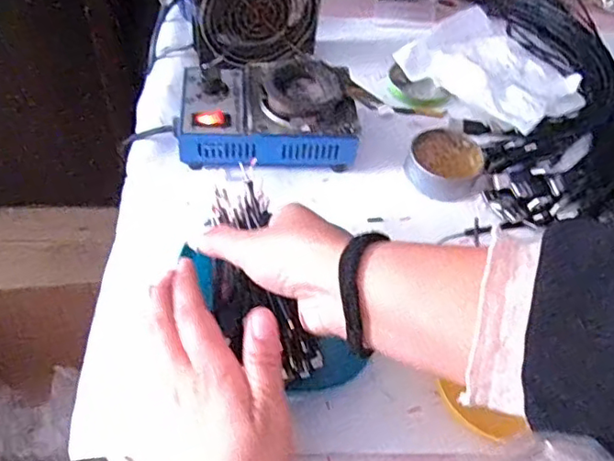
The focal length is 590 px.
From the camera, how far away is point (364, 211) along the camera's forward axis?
499 millimetres

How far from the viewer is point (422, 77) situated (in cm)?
59.6

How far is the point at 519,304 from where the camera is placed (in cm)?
25.5

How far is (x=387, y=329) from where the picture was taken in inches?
11.66

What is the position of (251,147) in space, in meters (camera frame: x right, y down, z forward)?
(-0.047, -0.070, 0.495)

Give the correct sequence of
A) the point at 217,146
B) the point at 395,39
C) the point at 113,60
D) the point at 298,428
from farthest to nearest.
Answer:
the point at 113,60
the point at 395,39
the point at 217,146
the point at 298,428

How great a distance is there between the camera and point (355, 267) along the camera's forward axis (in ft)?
0.971

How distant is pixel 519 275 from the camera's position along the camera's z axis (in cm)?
25.9

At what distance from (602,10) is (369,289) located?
0.607 metres

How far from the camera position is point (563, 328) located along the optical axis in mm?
238

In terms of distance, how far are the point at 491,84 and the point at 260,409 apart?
1.359 ft

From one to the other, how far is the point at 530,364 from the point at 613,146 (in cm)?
40.0

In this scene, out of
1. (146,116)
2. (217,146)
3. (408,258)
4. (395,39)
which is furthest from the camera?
(395,39)

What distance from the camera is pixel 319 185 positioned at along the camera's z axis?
1.688ft

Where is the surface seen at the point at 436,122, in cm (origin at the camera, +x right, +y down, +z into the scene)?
(12.6, -10.5, 57.9)

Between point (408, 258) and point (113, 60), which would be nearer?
point (408, 258)

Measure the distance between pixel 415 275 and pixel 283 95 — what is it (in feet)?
0.849

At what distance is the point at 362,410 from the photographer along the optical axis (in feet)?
1.291

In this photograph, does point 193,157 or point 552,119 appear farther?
point 552,119

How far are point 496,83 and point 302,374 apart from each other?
0.363m

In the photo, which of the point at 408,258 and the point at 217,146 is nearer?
the point at 408,258

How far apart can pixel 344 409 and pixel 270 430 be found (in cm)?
9.5

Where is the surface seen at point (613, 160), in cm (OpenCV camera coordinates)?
(28.5, -6.5, 55.3)
